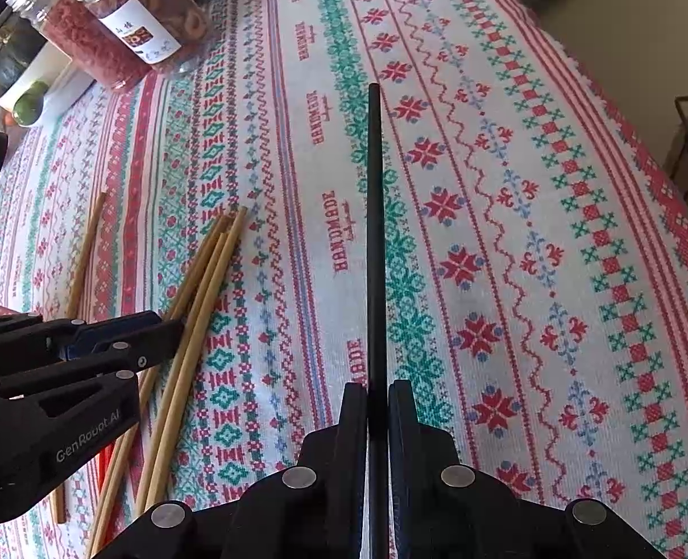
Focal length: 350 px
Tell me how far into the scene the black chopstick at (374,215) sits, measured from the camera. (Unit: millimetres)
153 millimetres
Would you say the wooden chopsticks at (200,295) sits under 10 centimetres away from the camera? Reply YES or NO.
NO
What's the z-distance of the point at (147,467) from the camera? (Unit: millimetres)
185 millimetres
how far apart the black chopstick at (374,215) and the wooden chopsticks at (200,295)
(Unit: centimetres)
10 centimetres
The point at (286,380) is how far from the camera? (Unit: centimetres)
17 centimetres
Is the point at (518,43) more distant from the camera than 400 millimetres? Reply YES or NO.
NO
